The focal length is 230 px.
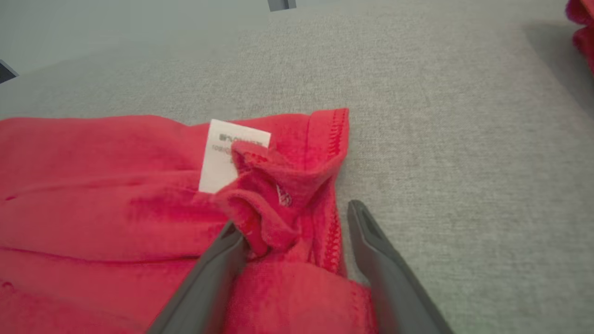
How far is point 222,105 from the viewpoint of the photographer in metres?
0.16

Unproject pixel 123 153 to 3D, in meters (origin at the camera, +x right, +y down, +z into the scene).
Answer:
(-0.101, -0.019, 0.133)

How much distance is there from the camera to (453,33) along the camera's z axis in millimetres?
165

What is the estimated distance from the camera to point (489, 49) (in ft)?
0.48

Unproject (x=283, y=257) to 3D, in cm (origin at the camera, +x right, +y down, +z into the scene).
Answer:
(-0.5, 2.8, 8.8)

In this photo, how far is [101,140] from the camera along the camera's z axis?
138 mm

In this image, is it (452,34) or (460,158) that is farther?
(452,34)

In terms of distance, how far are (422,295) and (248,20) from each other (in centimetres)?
30.1

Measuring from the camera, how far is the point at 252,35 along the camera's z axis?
0.22 metres

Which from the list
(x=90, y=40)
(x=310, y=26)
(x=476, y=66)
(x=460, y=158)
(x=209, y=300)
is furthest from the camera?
(x=90, y=40)

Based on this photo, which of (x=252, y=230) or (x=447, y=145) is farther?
(x=447, y=145)

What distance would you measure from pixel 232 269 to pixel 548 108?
17.4cm

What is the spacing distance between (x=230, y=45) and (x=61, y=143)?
159mm

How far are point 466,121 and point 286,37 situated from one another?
0.17 meters

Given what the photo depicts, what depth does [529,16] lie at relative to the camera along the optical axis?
0.17 metres

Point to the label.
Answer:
(222, 153)

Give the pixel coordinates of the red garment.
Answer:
(583, 20)

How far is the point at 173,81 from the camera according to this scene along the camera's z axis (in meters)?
0.19

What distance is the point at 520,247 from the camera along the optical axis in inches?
3.25
